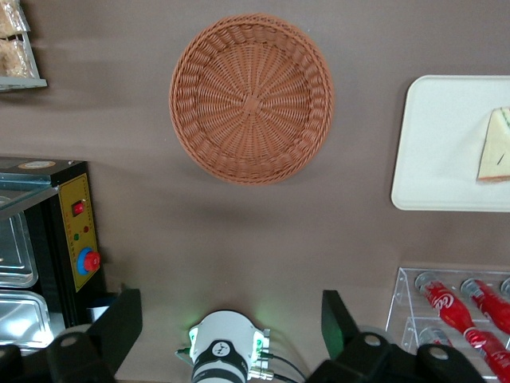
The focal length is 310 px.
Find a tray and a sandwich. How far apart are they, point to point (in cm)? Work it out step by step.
Tray: pixel (438, 144), depth ≈ 61.2 cm
Sandwich: pixel (496, 148), depth ≈ 61.0 cm
Offset in the image plane ≈ 11.3 cm
Depth offset = 61.2 - 61.0 = 0.2 cm
Straight-line distance = √(offset in the image plane² + depth offset²) = √(11.3² + 0.2²) = 11.3 cm
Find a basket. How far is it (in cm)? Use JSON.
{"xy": [251, 100], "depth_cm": 58.5}
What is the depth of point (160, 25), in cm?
56.2
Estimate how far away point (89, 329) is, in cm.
11.4
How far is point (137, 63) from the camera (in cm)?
58.4
